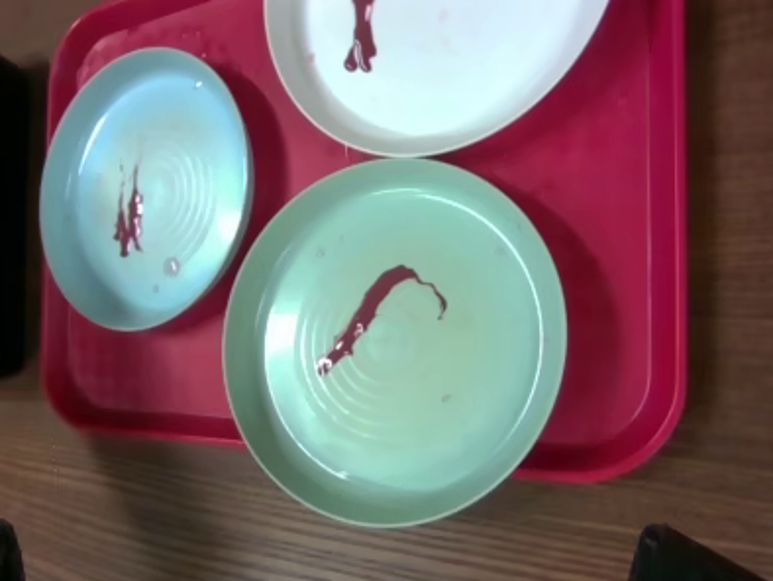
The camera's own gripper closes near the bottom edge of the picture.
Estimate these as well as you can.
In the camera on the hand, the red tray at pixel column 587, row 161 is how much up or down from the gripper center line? 1.4 cm up
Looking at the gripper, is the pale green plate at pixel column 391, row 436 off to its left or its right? right
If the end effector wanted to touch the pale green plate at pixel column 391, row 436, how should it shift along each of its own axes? 3.3 cm right, 12.0 cm down, 20.2 cm forward
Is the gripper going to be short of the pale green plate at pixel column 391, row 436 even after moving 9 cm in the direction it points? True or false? true
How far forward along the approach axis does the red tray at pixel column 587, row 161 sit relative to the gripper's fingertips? around 23.4 cm
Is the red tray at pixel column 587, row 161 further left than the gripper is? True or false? false
